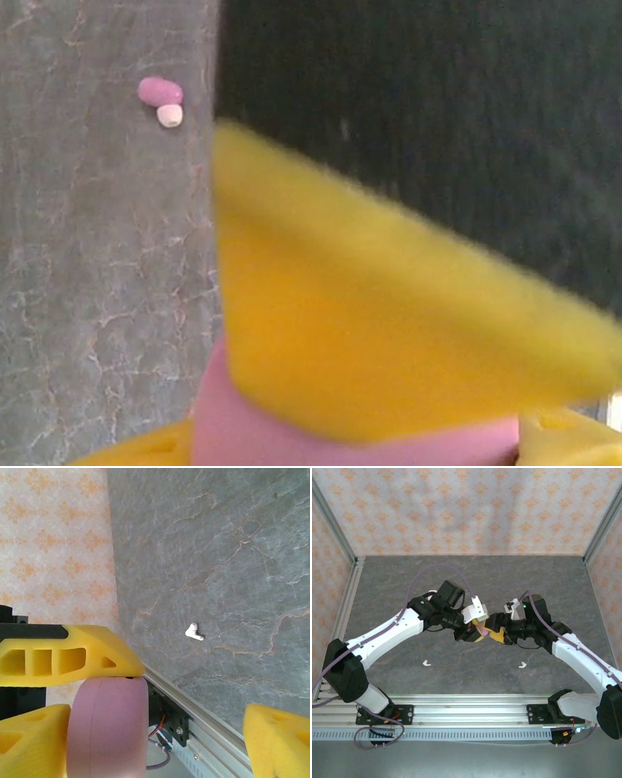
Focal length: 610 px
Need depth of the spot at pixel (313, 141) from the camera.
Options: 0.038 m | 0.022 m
0.038 m
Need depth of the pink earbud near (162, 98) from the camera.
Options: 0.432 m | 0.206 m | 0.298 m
0.298 m
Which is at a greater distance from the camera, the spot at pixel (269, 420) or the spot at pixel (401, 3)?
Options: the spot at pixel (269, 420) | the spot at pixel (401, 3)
the spot at pixel (269, 420)
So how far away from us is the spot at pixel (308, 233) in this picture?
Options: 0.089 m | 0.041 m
0.041 m
